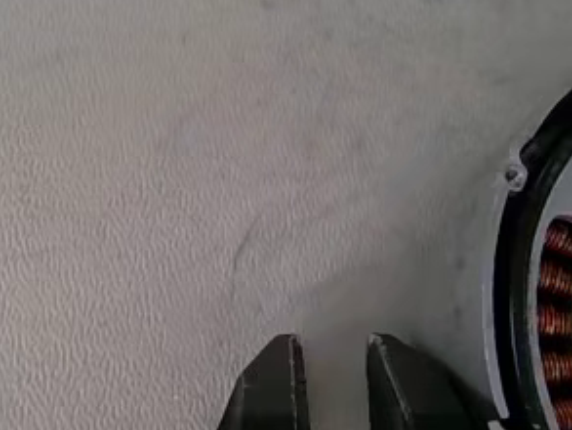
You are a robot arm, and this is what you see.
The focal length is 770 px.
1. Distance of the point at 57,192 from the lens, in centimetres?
11.5
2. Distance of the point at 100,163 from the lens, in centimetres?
11.8
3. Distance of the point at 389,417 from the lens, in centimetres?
8.5
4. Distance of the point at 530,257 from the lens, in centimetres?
9.5
